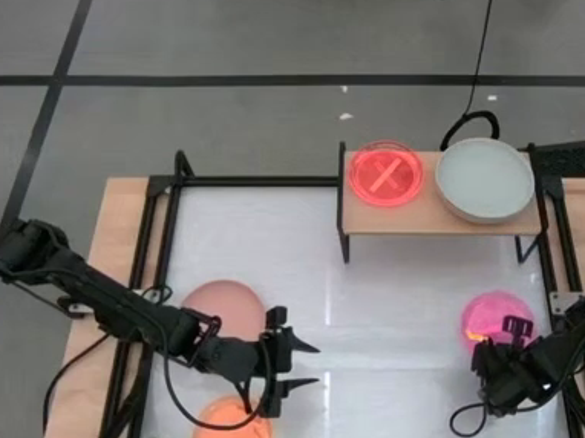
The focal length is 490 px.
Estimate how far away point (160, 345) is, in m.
0.717
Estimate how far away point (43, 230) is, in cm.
71.3
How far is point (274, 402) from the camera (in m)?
0.777
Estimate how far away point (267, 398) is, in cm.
77.9
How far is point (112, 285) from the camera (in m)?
0.699
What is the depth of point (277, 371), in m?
0.743
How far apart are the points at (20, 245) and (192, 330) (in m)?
0.265
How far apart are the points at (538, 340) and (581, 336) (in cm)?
6.6
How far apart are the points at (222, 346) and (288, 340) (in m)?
0.158
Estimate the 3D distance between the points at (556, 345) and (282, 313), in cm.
43.7
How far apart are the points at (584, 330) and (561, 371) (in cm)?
7.2
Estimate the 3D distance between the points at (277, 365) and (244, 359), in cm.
6.1
